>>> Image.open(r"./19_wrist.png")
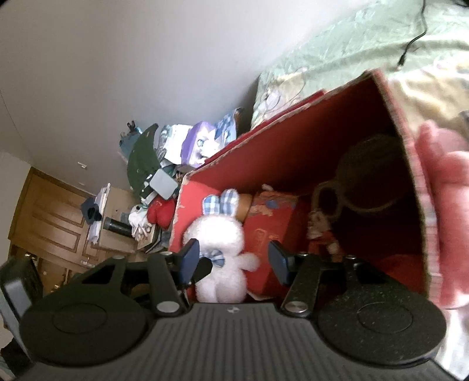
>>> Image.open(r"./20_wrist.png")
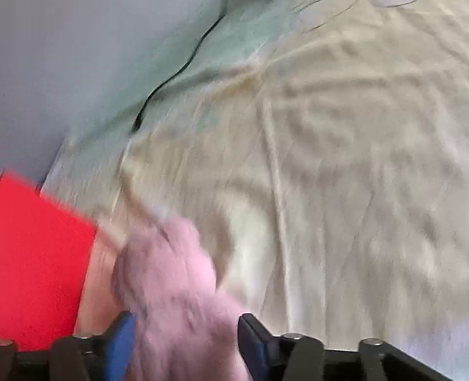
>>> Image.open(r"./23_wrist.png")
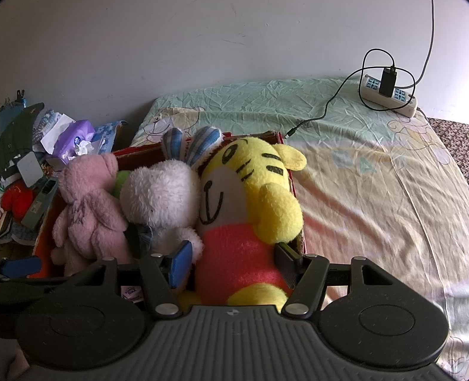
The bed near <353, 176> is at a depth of 0.34 meters.
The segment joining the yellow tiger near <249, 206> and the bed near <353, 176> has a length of 0.26 meters.
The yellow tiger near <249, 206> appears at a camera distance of 0.16 meters.
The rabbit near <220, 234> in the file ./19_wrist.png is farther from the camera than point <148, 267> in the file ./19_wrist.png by 0.19 meters.
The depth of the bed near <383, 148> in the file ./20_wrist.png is 0.21 meters.
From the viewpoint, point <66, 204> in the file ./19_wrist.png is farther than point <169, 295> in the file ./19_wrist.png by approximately 2.00 meters.
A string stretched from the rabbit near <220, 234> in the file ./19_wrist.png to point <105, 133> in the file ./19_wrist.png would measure 1.06 meters.
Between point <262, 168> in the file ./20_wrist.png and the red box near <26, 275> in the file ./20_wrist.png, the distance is 0.24 meters.
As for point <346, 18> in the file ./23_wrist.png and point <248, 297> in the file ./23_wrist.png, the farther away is point <346, 18> in the file ./23_wrist.png.
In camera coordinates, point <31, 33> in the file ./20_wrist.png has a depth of 0.61 meters.
